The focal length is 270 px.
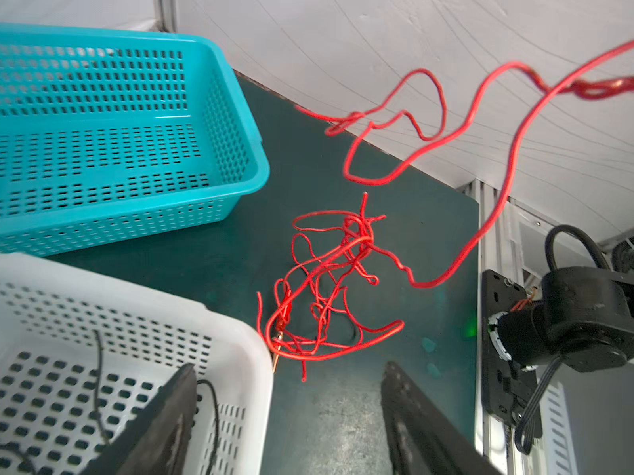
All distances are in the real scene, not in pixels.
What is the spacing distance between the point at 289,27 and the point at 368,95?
0.190 m

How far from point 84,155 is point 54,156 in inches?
1.28

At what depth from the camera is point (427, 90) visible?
0.493 metres

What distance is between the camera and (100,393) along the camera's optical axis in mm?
222

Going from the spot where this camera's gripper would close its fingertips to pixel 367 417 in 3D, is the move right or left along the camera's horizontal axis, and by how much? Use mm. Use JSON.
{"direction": "right", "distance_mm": 63}

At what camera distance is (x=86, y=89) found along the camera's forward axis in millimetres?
323

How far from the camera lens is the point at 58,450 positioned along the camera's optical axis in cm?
19.8

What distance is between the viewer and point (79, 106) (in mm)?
331

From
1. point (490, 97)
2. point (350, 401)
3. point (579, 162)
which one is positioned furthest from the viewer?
point (579, 162)

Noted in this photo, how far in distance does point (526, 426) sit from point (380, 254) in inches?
9.50

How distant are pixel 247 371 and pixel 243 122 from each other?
0.250 meters

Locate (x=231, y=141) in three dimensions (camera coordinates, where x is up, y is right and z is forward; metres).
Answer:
(0.117, -0.112, 0.330)

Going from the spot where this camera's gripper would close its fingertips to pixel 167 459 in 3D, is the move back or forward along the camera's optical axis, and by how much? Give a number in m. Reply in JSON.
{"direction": "back", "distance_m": 0.023}

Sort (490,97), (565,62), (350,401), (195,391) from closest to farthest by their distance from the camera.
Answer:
(195,391), (350,401), (565,62), (490,97)

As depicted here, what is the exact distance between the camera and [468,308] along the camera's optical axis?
42.0 cm

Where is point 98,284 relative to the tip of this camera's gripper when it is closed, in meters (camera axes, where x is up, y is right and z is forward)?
(0.016, -0.145, 0.078)

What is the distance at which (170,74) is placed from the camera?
358 mm

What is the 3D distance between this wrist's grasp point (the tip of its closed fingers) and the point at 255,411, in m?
0.113

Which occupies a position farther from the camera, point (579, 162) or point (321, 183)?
point (579, 162)

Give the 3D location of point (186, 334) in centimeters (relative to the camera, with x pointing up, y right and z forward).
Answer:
(-6.8, -9.9, 19.2)

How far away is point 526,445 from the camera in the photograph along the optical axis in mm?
333

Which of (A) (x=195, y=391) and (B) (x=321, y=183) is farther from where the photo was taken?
(B) (x=321, y=183)

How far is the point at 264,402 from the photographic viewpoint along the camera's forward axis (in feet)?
0.606

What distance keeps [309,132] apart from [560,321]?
418mm

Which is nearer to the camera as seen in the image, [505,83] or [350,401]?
[350,401]

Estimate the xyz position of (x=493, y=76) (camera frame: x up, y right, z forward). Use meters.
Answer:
(0.233, 0.267, 0.435)

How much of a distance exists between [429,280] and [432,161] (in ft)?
0.915
